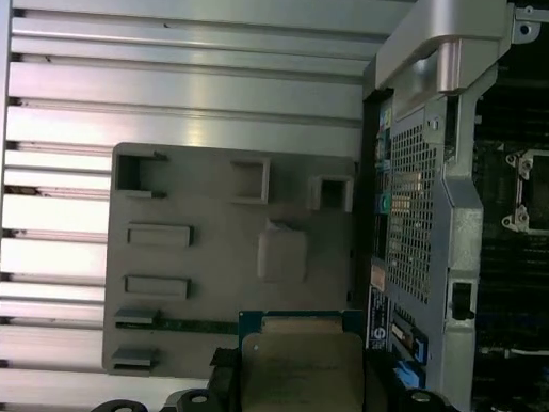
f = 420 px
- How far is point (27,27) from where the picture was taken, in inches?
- Depth: 14.7 inches.
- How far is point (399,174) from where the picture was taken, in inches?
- Depth: 12.1 inches.
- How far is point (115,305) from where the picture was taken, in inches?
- Depth: 14.7 inches.
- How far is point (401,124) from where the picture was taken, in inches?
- Depth: 12.1 inches.
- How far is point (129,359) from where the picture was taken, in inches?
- Depth: 14.0 inches.
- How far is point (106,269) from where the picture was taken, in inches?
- Depth: 14.9 inches.
